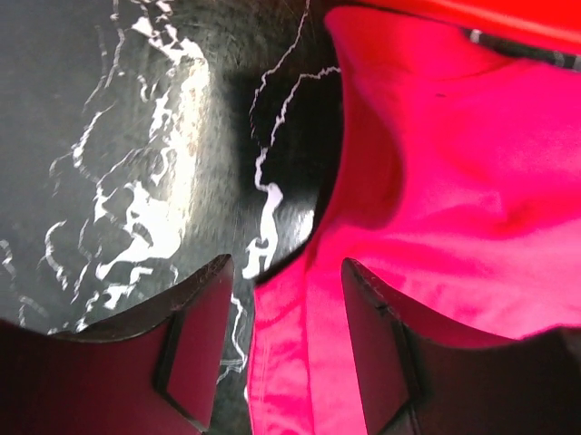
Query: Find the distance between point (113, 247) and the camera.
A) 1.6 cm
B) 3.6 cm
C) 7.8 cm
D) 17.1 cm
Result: D)
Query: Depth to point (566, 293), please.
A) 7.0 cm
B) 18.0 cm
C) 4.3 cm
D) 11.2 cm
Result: B)
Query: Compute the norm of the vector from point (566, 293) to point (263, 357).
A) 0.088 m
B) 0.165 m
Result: B)
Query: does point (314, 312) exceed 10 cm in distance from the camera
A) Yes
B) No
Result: A)
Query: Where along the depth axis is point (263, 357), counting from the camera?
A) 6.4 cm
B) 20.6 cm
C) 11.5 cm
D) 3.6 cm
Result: B)
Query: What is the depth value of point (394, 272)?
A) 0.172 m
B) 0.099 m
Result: A)
